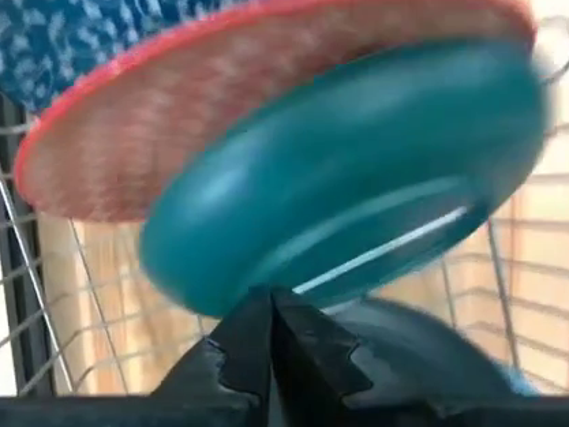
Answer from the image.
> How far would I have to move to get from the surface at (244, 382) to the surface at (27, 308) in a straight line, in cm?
26.9
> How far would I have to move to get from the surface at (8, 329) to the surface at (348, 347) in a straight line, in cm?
27.3
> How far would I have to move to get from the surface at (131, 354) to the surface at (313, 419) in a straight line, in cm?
25.9
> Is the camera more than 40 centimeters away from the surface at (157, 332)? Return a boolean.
False
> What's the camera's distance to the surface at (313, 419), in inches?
2.8
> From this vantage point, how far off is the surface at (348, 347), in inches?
2.9
